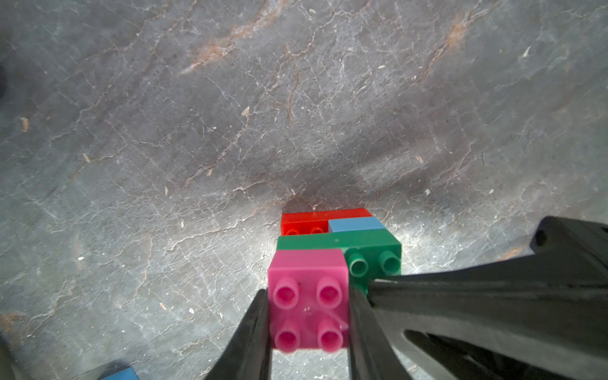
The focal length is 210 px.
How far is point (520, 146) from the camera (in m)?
0.16
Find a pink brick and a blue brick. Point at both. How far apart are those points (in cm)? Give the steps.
Pink brick: at (307, 273), depth ≈ 8.2 cm
Blue brick: at (351, 223), depth ≈ 13.1 cm
Difference in the image plane ≈ 2.9 cm
Depth difference = 13.1 − 8.2 = 4.9 cm
Total distance = √(difference in the image plane² + depth difference²) = √(2.9² + 4.9²) = 5.7 cm
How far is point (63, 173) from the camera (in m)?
0.14
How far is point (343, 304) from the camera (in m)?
0.08
